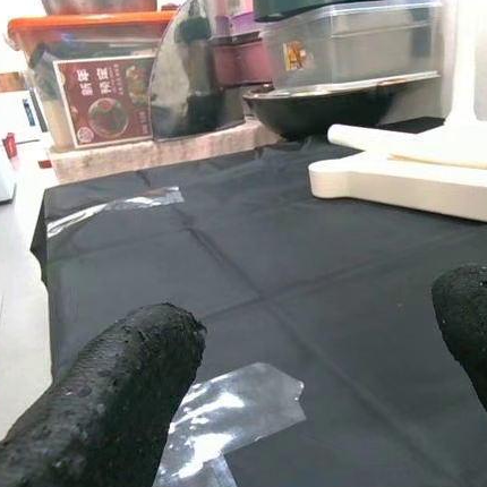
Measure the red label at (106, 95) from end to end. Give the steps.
Physical size ~ 18.5 cm
Edge pixels: (104, 59), (109, 143)
Size in the image = sqrt((109 - 104)**2 + (143 - 59)**2) = 84 px
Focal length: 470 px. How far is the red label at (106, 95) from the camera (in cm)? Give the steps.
Distance = focal length * physical size / size in the image = 470 * 18.5 / 84 = 103.5 cm
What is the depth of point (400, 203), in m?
0.512
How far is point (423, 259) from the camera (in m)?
0.388
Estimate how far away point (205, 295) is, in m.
0.361
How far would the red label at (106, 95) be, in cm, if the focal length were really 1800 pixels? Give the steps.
Distance = focal length * physical size / size in the image = 1800 * 18.5 / 84 = 396.4 cm
